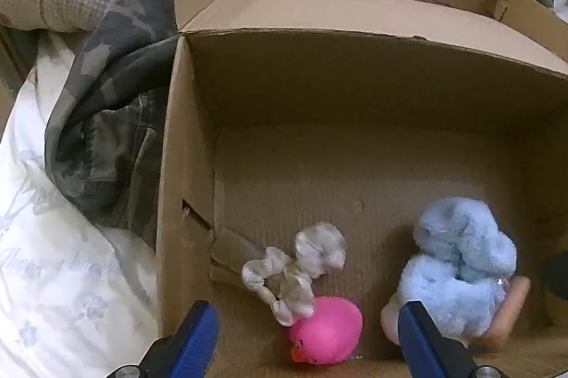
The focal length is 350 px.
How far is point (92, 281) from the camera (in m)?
0.218
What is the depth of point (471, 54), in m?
0.166
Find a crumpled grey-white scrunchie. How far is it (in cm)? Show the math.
Position in the image: (298, 271)
Edges: (262, 300), (345, 244)
Apparent size = √((345 - 262)² + (300 - 244)²) = 100 px
Actual size ≈ 6.1 cm
Distance from the camera = focal length · actual size / apparent size = 350 · 6.1 / 100 = 21.4 cm
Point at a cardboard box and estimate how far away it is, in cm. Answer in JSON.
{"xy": [177, 181], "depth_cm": 15.2}
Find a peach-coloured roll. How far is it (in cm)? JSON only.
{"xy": [511, 310], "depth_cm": 21.0}
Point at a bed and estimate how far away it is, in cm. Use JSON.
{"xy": [54, 310], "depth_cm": 20.5}
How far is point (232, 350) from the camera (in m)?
0.215
